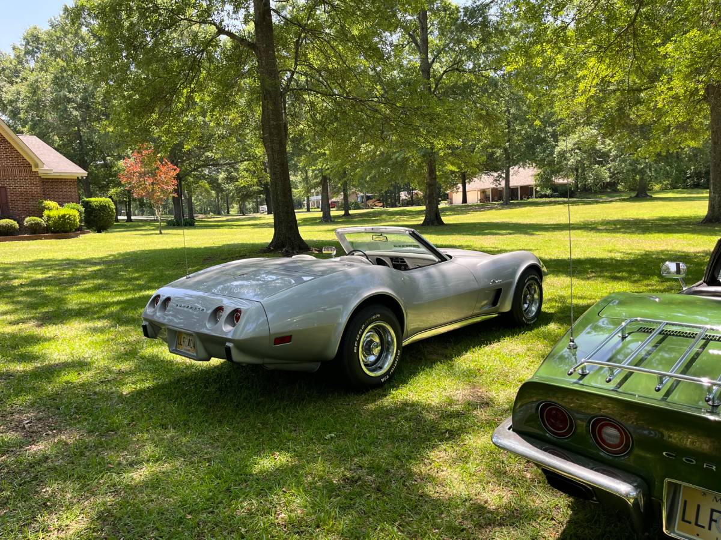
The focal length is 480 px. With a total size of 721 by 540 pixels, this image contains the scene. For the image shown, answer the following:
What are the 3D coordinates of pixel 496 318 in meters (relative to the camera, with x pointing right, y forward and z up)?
(1.55, 5.50, -0.55)

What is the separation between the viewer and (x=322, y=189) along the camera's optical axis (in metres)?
35.4

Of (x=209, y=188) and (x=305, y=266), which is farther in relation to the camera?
(x=209, y=188)

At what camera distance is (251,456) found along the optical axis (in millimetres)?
2953

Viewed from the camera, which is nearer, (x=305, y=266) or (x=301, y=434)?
(x=301, y=434)

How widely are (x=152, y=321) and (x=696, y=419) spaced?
3.39 m

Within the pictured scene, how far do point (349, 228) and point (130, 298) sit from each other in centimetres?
437

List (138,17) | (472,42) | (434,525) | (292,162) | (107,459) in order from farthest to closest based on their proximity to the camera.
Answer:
(292,162) → (472,42) → (138,17) → (107,459) → (434,525)

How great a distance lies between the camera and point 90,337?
5438 millimetres

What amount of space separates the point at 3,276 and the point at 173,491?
31.5ft

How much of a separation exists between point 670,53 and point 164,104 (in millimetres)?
11293

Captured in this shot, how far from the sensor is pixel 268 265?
13.6 ft

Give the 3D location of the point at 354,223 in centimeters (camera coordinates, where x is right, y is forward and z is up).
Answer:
(-40, 3045, 294)

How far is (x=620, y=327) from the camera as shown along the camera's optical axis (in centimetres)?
230

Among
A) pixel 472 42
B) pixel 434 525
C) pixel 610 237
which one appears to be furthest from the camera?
pixel 472 42

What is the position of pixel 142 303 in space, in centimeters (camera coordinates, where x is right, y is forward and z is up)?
(-321, 711, -50)

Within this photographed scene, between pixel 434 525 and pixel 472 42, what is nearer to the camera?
pixel 434 525

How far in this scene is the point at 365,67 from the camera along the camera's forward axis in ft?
44.4

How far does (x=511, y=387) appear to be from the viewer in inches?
151

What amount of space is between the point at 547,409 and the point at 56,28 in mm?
36992

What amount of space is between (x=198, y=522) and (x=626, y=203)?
42177 mm

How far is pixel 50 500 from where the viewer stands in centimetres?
257

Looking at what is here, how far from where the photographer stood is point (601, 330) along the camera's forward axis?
233 centimetres
